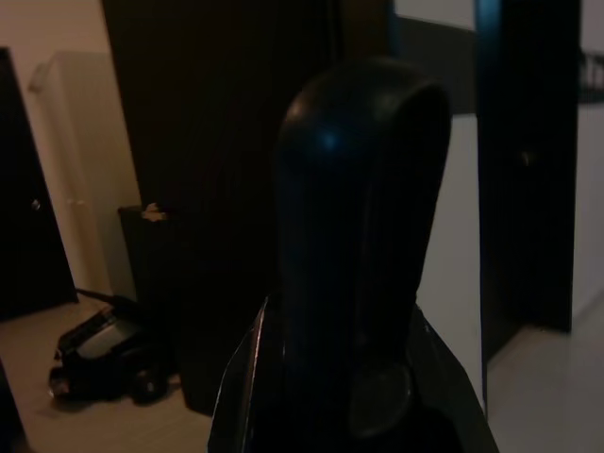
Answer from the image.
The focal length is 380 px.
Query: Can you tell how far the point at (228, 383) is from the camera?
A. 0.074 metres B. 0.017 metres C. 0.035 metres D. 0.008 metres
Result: A
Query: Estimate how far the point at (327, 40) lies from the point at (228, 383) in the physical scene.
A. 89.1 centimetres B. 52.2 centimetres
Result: A
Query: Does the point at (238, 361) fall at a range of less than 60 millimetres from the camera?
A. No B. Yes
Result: A
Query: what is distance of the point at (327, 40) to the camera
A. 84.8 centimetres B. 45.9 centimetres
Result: A
